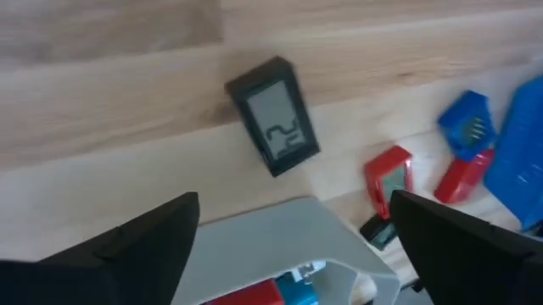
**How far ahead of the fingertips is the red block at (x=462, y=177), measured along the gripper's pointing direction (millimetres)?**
150mm

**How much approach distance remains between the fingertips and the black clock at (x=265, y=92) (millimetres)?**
51mm

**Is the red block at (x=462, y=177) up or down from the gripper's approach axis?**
down

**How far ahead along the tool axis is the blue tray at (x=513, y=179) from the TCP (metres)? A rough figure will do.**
0.16m

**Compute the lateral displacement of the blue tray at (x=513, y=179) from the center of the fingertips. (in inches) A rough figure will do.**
right by 9in

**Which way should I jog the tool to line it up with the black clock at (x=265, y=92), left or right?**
left

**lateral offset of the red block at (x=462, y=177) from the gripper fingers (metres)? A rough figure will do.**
right by 0.18m

